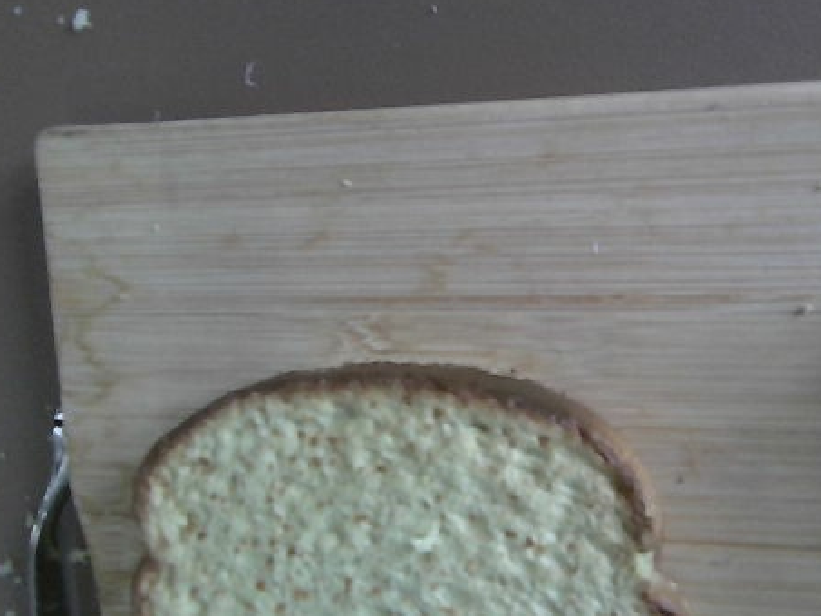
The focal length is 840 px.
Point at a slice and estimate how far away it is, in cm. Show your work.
Pixel: (383, 539)
Opposite edges: (147, 546), (655, 546)
Size in the image = 655 - 147 = 508 px
Physical size: about 9.9 cm
Depth = focal length * physical size / size in the image = 840 * 9.9 / 508 = 16.4 cm
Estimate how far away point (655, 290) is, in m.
0.160
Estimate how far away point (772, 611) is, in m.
0.162
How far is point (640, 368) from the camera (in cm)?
16.2
